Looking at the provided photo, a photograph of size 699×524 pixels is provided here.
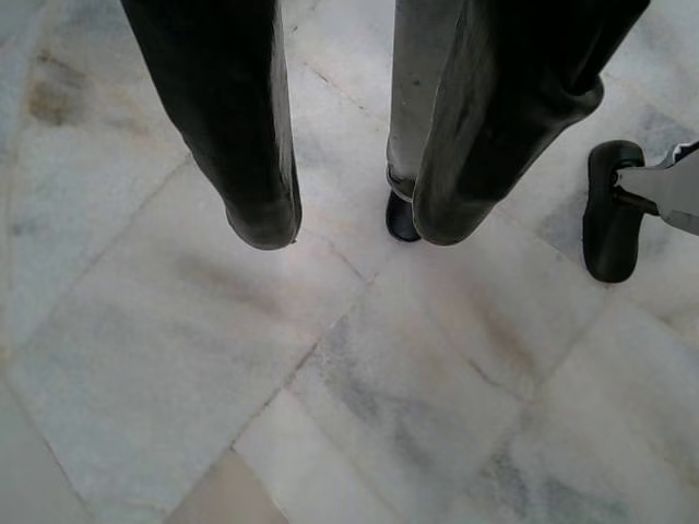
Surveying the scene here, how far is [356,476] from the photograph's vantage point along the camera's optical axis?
0.571 metres

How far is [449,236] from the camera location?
0.097 metres

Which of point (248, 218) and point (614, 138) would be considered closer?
point (248, 218)

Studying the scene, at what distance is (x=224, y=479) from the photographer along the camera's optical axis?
22.52 inches

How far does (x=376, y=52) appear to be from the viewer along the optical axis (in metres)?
0.598

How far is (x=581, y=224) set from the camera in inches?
23.09

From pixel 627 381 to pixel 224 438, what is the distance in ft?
1.763

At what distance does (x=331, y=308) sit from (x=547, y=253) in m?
0.299

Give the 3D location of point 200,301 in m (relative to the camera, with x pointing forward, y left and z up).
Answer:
(0.590, 0.201, -0.044)

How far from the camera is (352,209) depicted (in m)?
0.595

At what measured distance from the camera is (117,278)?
0.598 m

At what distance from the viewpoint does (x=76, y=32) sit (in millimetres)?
625

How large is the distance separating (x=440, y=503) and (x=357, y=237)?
36.7 centimetres

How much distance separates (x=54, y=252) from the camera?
602 millimetres

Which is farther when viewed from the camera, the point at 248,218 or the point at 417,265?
the point at 417,265

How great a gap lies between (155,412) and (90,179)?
33.5 centimetres

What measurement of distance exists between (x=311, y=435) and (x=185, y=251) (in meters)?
0.300

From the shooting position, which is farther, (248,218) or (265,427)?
(265,427)

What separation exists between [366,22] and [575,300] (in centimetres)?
47.3

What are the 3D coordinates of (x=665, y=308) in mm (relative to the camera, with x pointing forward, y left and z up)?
(568, -415, -51)

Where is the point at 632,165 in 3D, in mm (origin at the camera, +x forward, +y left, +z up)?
(544, -356, 131)
